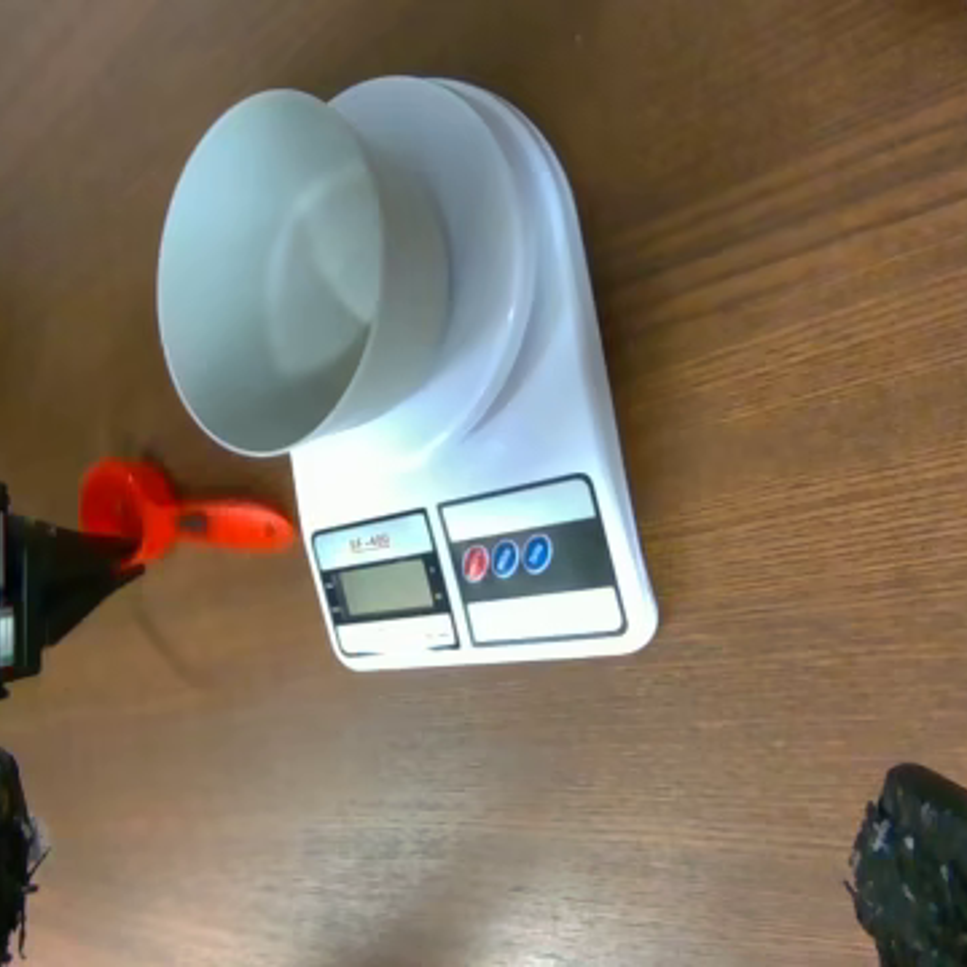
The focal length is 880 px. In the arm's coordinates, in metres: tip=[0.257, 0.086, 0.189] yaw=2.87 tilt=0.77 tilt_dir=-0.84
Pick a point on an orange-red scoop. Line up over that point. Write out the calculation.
Orange-red scoop: pixel (132, 509)
Where the gripper would land: (902, 581)
Offset right in the image ≈ -0.370 m
Offset up in the image ≈ 0.004 m
Image right, in the arm's axes = (cos(yaw), sin(yaw)) = (cos(2.87), sin(2.87)) = (-0.963, 0.268)
Image up, in the arm's axes = (-sin(yaw), cos(yaw)) = (-0.268, -0.963)
Move = offset right × image right + offset up × image up = -0.370 × (-0.963, 0.268) + 0.004 × (-0.268, -0.963) = (0.355, -0.103) m
New position = tip + move = (0.257, 0.086) + (0.355, -0.103) = (0.612, -0.017) m
Distance to move = √(0.355² + (-0.103)²) = 0.370 m
Lined up before the move (within 0.02 m)? 0.370 ≥ 0.02, so no
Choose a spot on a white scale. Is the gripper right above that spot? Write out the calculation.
White scale: pixel (460, 498)
Where the gripper would land: (902, 581)
Offset right in the image ≈ -0.145 m
Offset up in the image ≈ 0.019 m
Image right, in the arm's axes = (cos(yaw), sin(yaw)) = (cos(2.87), sin(2.87)) = (-0.963, 0.268)
Image up, in the arm's axes = (-sin(yaw), cos(yaw)) = (-0.268, -0.963)
Move = offset right × image right + offset up × image up = -0.145 × (-0.963, 0.268) + 0.019 × (-0.268, -0.963) = (0.135, -0.057) m
New position = tip + move = (0.257, 0.086) + (0.135, -0.057) = (0.392, 0.029) m
Distance to move = √(0.135² + (-0.057)²) = 0.147 m
Lined up (within 0.02 m)? 0.147 ≥ 0.02, so no
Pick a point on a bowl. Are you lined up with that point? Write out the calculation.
Bowl: pixel (299, 299)
Where the gripper would land: (902, 581)
Offset right in the image ≈ -0.210 m
Offset up in the image ≈ 0.096 m
Image right, in the arm's axes = (cos(yaw), sin(yaw)) = (cos(2.87), sin(2.87)) = (-0.963, 0.268)
Image up, in the arm's axes = (-sin(yaw), cos(yaw)) = (-0.268, -0.963)
Move = offset right × image right + offset up × image up = -0.210 × (-0.963, 0.268) + 0.096 × (-0.268, -0.963) = (0.177, -0.149) m
New position = tip + move = (0.257, 0.086) + (0.177, -0.149) = (0.434, -0.063) m
Distance to move = √(0.177² + (-0.149)²) = 0.231 m
Lined up (within 0.02 m)? 0.231 ≥ 0.02, so no
